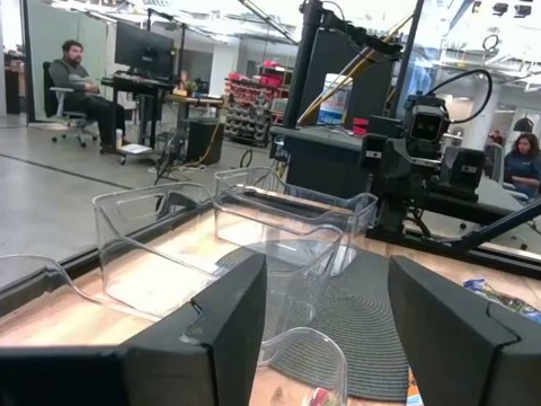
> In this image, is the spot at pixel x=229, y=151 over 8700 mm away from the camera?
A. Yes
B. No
B. No
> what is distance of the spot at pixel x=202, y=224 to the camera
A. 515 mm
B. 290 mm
A. 515 mm
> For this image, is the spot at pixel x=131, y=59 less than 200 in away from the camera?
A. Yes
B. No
A. Yes
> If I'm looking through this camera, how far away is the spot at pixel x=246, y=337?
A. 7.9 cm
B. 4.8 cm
A. 7.9 cm
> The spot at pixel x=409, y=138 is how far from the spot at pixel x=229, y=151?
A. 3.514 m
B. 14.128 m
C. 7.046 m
A. 3.514 m
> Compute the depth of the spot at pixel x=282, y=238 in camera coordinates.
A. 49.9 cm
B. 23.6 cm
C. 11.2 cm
A. 49.9 cm
